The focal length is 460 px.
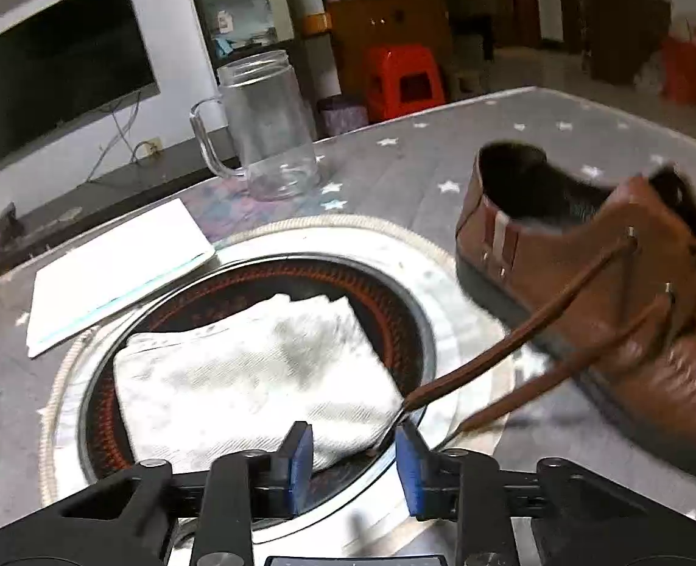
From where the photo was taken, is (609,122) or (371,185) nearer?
(371,185)

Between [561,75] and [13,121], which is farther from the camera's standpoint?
[561,75]

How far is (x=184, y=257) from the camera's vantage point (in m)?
0.385

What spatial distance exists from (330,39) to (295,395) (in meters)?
2.296

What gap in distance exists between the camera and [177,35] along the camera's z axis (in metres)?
1.885

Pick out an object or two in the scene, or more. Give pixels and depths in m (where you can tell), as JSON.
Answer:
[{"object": "white notebook", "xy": [112, 269], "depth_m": 0.399}, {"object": "brown leather shoe", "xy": [654, 314], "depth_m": 0.160}, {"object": "round hotplate insert", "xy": [416, 314], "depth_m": 0.282}, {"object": "glass mug", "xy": [265, 123]}, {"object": "white cloth", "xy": [247, 369], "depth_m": 0.248}]

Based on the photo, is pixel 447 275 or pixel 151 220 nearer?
pixel 447 275

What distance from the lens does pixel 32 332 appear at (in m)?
0.345

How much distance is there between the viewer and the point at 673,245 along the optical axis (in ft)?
0.494

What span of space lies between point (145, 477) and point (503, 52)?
4.988 metres

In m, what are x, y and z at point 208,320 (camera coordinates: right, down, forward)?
(-0.101, 0.026, 0.318)

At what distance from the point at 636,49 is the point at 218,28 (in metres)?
3.245

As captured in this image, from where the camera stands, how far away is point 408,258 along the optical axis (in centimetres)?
33.0

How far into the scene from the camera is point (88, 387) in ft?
0.927

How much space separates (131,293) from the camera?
0.357 meters

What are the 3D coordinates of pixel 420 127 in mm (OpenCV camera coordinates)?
(92, -201, 557)

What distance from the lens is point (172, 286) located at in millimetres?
364
